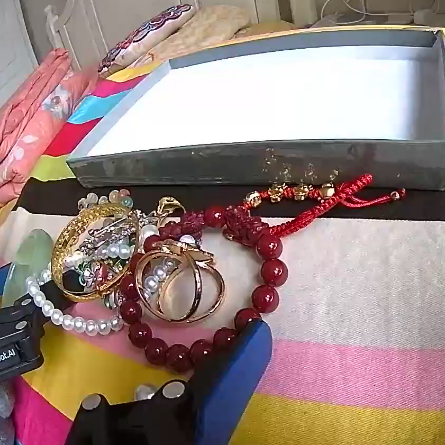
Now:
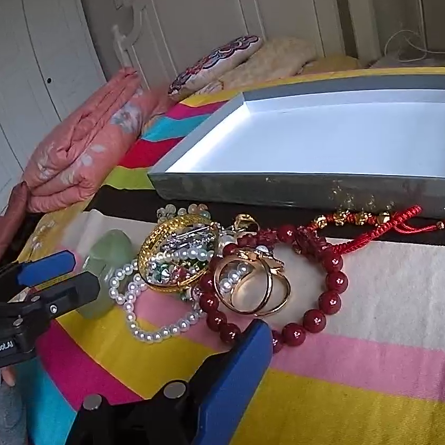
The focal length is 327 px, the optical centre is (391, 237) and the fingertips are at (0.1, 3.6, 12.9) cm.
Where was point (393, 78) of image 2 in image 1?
[335, 34]
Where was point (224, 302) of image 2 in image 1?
[150, 309]
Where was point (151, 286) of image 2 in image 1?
[69, 293]
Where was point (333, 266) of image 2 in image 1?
[270, 252]
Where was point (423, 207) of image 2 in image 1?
[374, 175]
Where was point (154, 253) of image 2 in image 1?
[70, 253]
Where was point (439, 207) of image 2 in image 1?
[393, 175]
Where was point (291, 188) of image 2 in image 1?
[221, 162]
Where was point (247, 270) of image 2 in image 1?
[174, 264]
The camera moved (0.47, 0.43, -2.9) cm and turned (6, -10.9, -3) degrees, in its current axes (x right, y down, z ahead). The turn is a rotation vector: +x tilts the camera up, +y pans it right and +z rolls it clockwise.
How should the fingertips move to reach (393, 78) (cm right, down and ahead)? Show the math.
Match in image 1: (335, 34)
Lens distortion: too large to triangulate
Estimated depth ≈ 30.0 cm
Right of the camera ≈ 0.2 cm
Down from the camera ≈ -16.0 cm
Offset = (right, down, depth) − fingertips = (0.2, -16.0, 30.0) − (0.1, 3.6, 12.9) = (0.1, -19.6, 17.1) cm
Between the fingers? no
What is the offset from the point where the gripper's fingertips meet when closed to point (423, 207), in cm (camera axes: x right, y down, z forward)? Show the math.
Match in image 1: (374, 175)
Lens distortion: small
With the camera's turn undone = (374, 175) rotated by (-6, 10.9, 3) degrees = (439, 210)
Shift in x = 439 − 423 = 16 px
Pixels from centre = 439 − 391 = 48 px
Depth = (focal length × move right − pixels from centre × move ahead) / shift = (327 × 0.47 − 48 × (-2.9)) / 16 = (153.69 − (-139.2)) / 16 = 292.89 / 16 = 18.3 cm
Right of the camera = (x − centre x) × depth / focal length = (423 − 391) × 18.3 / 327 = 1.8 cm
Down from the camera = (y − centre y) × depth / focal length = (207 − 237) × 18.3 / 327 = -1.7 cm
Offset = (right, down, depth) − fingertips = (1.8, -1.7, 18.3) − (0.1, 3.6, 12.9) = (1.7, -5.3, 5.4) cm
Between the fingers? no
